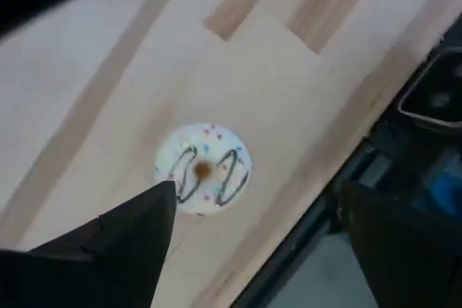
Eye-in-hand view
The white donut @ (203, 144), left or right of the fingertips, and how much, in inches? Close to 1.1 in left.
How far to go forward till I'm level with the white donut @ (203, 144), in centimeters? 5.9 cm ahead.
